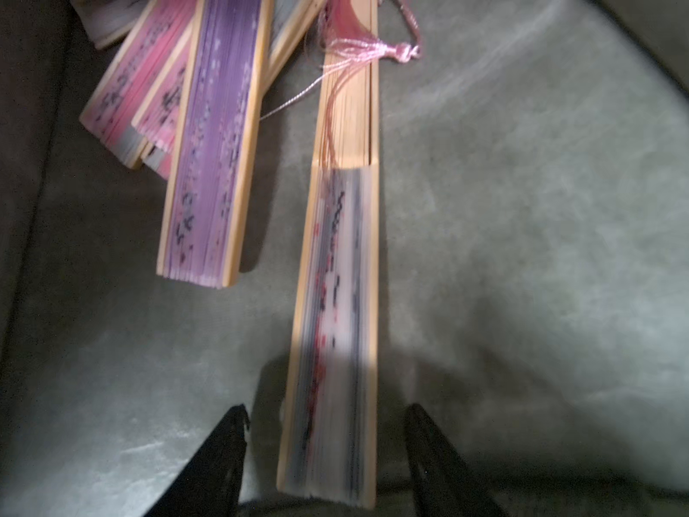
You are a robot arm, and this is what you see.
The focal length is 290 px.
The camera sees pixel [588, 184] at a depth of 10.9 cm.
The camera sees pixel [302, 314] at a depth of 10.0 cm.
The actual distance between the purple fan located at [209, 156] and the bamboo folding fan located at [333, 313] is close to 6.7 cm.
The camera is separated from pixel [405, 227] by 11.2 cm.
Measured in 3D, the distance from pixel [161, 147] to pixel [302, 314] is 8.0 cm.
